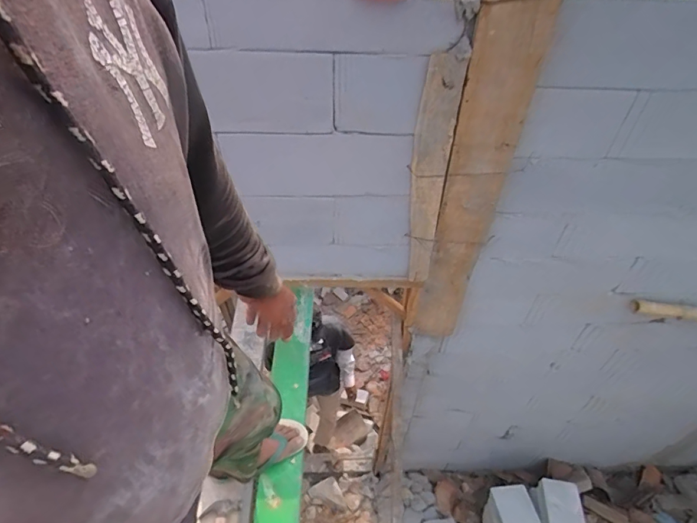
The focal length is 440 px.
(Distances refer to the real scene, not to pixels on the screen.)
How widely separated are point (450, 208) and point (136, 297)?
116.5 cm

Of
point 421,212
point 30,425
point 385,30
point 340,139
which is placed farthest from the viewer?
point 421,212

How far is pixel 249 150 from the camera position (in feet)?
3.846

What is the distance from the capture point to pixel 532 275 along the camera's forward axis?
1.663 m

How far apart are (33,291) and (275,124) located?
101.5cm

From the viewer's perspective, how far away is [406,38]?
0.960 metres

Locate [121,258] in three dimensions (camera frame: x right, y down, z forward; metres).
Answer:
(-0.117, -0.001, 0.231)

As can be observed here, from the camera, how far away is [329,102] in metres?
1.089

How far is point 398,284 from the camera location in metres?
1.595

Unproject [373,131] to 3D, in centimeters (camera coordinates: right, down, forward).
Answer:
(6.7, -33.8, 113.7)

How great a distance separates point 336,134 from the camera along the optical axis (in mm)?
1149

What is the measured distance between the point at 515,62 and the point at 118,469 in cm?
103.7

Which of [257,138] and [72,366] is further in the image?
[257,138]

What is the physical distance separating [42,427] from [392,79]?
3.255ft

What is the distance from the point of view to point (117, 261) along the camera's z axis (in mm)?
228

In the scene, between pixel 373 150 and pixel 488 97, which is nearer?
pixel 488 97

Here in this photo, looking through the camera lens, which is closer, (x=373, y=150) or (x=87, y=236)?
(x=87, y=236)

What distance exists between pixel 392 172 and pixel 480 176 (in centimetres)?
24.9

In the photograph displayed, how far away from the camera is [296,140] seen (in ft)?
3.806

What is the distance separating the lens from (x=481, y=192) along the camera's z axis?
127.4 cm

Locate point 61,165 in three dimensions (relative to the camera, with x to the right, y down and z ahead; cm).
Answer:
(-11.8, -4.0, 18.5)

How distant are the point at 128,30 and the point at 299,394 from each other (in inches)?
51.25

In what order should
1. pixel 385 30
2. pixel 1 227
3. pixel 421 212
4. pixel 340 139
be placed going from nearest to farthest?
pixel 1 227 → pixel 385 30 → pixel 340 139 → pixel 421 212
